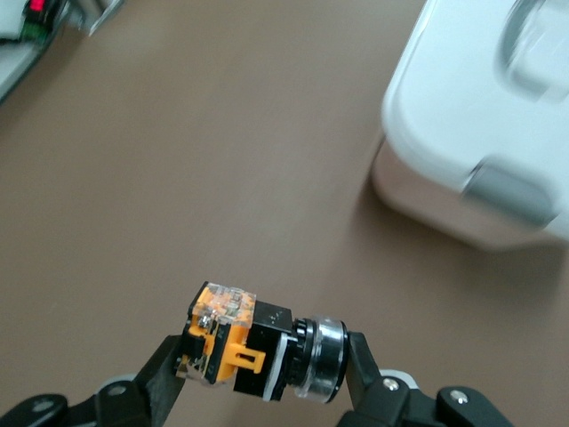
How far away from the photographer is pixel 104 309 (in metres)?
0.364

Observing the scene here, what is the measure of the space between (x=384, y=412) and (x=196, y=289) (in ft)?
1.015

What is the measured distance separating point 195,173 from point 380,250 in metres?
0.237

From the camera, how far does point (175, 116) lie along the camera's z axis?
0.434 metres

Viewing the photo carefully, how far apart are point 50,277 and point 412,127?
0.393 meters

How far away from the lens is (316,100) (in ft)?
1.484

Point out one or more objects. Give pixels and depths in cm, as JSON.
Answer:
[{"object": "small black block-shaped orange switch", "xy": [233, 340], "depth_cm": 12.9}]

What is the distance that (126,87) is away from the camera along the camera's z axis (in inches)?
17.42

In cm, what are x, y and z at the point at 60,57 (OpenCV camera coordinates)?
(-29.8, -21.1, 45.0)

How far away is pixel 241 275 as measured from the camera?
1.254ft

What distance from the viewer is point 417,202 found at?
35.3 centimetres

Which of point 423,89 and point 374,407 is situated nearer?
point 374,407

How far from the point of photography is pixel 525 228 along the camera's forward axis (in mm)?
277

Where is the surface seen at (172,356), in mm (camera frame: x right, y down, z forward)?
(-47, 57, 141)

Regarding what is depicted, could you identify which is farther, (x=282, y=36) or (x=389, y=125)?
(x=282, y=36)

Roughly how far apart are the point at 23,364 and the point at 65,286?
81mm

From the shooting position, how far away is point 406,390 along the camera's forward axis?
10.7 cm

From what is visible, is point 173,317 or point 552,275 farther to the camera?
point 552,275
